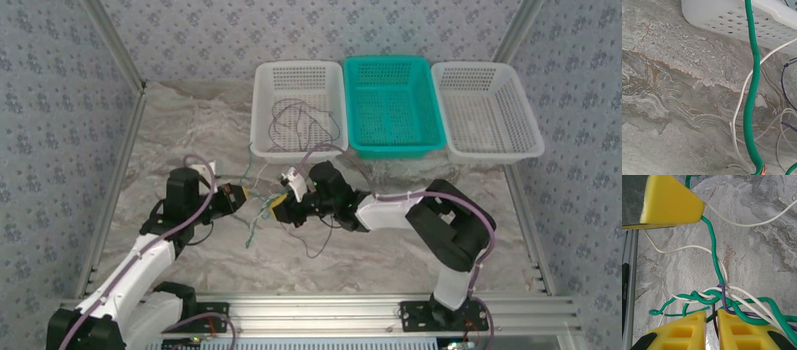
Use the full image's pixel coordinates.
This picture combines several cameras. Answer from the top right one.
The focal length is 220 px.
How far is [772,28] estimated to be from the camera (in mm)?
227

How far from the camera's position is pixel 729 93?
25.6 centimetres

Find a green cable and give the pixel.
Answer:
(753,84)

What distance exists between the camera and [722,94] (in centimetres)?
25.0

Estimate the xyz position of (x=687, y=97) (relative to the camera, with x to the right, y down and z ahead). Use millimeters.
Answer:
(-21, 10, 227)

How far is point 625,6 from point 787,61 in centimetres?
22.8

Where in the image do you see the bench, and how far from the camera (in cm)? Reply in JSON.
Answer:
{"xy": [630, 84], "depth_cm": 20.2}

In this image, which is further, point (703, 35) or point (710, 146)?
point (703, 35)

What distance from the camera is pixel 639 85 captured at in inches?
8.11

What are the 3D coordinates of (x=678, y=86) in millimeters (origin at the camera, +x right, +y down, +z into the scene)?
(-29, -1, 225)

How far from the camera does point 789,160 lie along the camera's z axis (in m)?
0.277

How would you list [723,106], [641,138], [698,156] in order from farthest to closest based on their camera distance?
[723,106] > [698,156] > [641,138]

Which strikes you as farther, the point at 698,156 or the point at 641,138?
the point at 698,156

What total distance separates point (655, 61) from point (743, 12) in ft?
0.303

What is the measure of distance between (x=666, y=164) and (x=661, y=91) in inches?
2.57

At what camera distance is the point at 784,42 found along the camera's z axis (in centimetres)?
27.3

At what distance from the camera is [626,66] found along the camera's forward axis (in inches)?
8.08

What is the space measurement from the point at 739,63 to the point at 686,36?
0.071 metres

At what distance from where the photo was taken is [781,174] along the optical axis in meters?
0.262
